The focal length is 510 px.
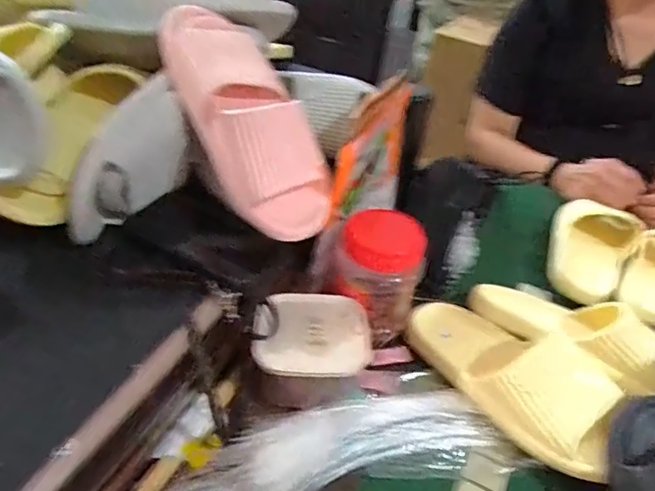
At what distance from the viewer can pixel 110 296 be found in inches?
22.74

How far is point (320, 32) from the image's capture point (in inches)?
45.98

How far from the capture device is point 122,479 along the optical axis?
16.46 inches

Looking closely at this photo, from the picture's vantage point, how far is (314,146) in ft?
1.730

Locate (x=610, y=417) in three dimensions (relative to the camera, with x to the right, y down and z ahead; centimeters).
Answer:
(25.5, 15.5, 46.0)

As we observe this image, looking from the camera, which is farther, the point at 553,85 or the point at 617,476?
the point at 553,85

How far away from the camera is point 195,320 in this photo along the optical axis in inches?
18.43

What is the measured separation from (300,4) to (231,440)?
973mm

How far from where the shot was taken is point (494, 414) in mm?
494

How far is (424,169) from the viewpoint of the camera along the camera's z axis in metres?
0.746

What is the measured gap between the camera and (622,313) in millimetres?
555

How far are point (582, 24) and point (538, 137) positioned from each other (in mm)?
212

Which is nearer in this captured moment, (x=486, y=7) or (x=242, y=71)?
(x=242, y=71)

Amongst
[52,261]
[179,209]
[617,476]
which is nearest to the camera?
[617,476]

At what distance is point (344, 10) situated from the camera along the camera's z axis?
1.124 m

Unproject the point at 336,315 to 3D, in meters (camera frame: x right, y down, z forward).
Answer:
(0.009, 0.073, 0.529)

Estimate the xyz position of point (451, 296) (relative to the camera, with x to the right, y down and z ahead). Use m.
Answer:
(0.163, 0.067, 0.669)

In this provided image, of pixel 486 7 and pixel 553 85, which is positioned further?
pixel 486 7

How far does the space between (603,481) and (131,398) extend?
1.323ft

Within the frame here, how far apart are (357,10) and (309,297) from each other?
2.686ft

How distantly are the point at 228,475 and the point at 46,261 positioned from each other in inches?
10.19

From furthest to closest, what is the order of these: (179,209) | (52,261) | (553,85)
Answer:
(553,85) → (179,209) → (52,261)

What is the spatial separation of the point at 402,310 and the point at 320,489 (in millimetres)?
223
